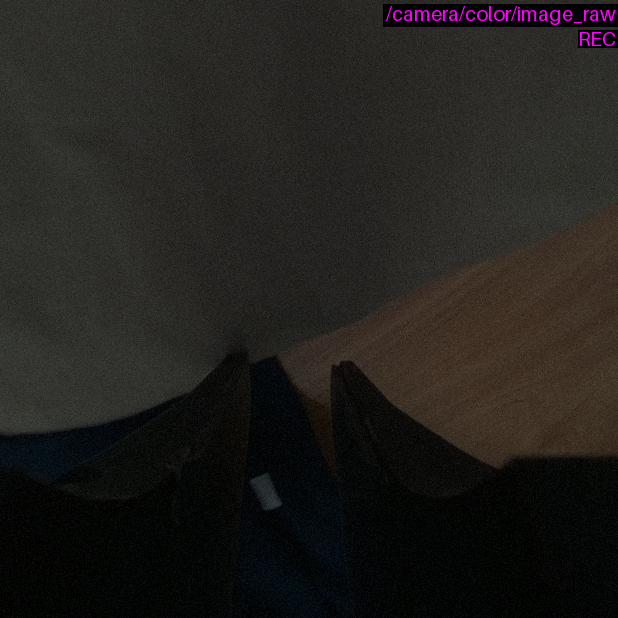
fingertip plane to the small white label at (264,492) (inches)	0.4
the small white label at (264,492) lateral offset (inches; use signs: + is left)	+0.4
